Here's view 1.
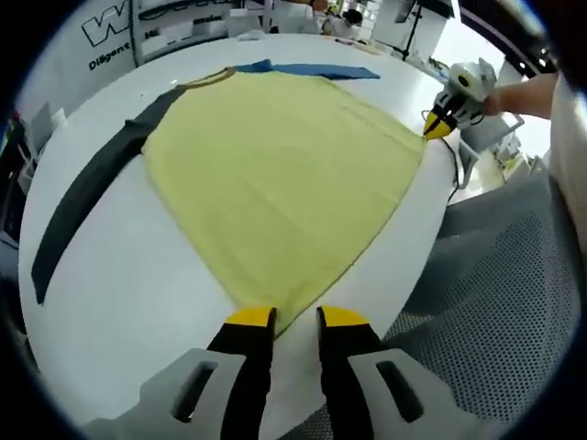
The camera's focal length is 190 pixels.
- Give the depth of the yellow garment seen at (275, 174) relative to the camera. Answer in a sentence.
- As far as I can tell, the yellow garment seen at (275, 174) is 0.188 m from the camera.
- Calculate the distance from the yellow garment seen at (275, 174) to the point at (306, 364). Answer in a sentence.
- A straight line from the yellow garment seen at (275, 174) to the point at (306, 364) would be 0.170 m long.
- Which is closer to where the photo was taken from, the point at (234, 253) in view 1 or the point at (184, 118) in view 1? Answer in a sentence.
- When the point at (234, 253) in view 1 and the point at (184, 118) in view 1 are compared by distance to the camera, the closer is the point at (234, 253) in view 1.
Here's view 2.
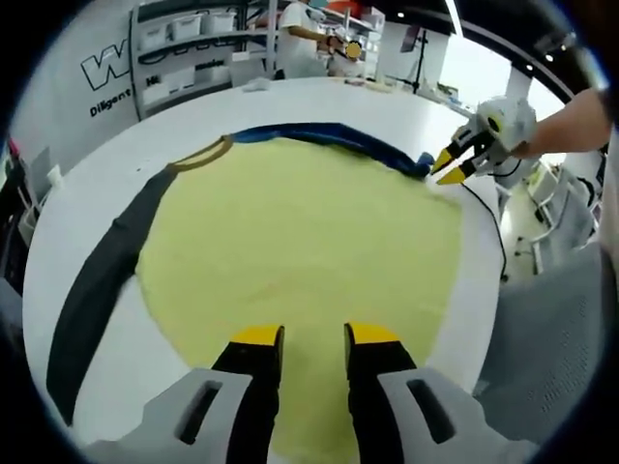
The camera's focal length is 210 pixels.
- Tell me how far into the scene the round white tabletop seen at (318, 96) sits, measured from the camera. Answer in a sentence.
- As far as I can tell, the round white tabletop seen at (318, 96) is 0.670 m from the camera.
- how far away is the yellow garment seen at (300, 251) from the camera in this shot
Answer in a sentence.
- The camera is separated from the yellow garment seen at (300, 251) by 0.198 m.
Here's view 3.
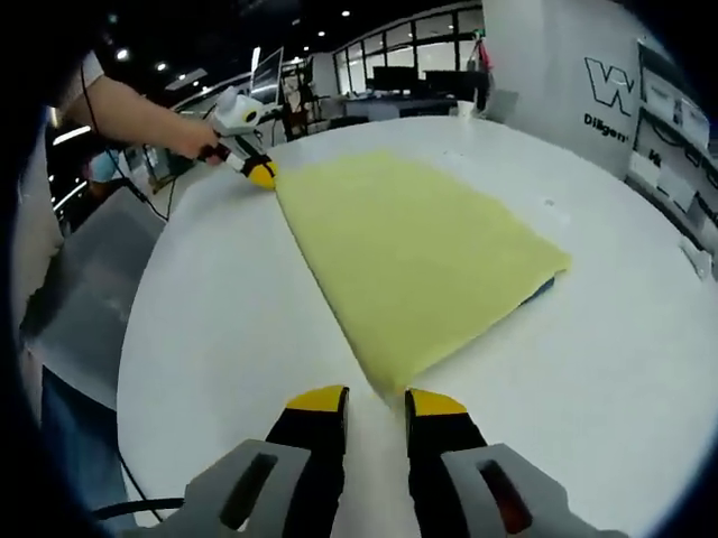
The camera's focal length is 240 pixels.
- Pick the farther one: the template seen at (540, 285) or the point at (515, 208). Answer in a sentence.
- Looking at the template seen at (540, 285) and the point at (515, 208), the one further back is the point at (515, 208).
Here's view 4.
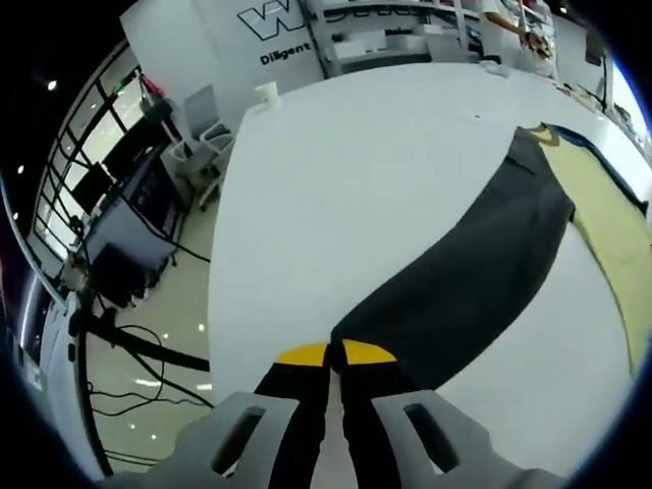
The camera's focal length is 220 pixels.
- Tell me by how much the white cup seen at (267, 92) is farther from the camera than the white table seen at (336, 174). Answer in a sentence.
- The depth gap between the white table seen at (336, 174) and the farther white cup seen at (267, 92) is 0.252 m.
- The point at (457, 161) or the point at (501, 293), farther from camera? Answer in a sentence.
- Between the point at (501, 293) and the point at (457, 161), the one that lies farther from the camera is the point at (457, 161).
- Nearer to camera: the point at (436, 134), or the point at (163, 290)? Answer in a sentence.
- Measured from the camera, the closer of the point at (436, 134) and the point at (163, 290) is the point at (436, 134).
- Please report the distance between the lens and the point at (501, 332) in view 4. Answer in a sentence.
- The point at (501, 332) in view 4 appears at a camera distance of 0.121 m.
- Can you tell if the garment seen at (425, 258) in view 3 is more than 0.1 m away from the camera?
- Yes
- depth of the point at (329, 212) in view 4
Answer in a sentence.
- The distance between the camera and the point at (329, 212) in view 4 comes out to 0.244 m.
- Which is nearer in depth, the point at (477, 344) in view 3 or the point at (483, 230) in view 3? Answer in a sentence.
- Between the point at (483, 230) in view 3 and the point at (477, 344) in view 3, the nearer to the camera turns out to be the point at (477, 344) in view 3.
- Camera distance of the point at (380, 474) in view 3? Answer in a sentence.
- As far as I can tell, the point at (380, 474) in view 3 is 0.092 m from the camera.
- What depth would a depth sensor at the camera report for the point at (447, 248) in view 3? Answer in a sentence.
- The point at (447, 248) in view 3 sits 0.199 m from the camera.
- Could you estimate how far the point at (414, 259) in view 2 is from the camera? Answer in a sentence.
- The camera sees the point at (414, 259) in view 2 at a depth of 0.201 m.
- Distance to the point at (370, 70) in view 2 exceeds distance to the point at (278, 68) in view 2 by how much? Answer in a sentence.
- From the viewpoint, the point at (370, 70) in view 2 is farther than the point at (278, 68) in view 2 by approximately 2.166 m.
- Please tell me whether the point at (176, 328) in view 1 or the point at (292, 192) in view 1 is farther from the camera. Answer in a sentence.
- Comparing the point at (292, 192) in view 1 and the point at (176, 328) in view 1, the more distant object is the point at (292, 192) in view 1.
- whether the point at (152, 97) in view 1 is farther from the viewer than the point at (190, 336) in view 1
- Yes
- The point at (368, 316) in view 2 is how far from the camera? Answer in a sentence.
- The image puts the point at (368, 316) in view 2 at a depth of 0.159 m.
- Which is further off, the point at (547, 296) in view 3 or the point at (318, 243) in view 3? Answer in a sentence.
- Of the pair the point at (547, 296) in view 3 and the point at (318, 243) in view 3, the one farther out is the point at (318, 243) in view 3.
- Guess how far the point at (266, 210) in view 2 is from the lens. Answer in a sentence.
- The distance from the camera to the point at (266, 210) in view 2 is 0.231 m.
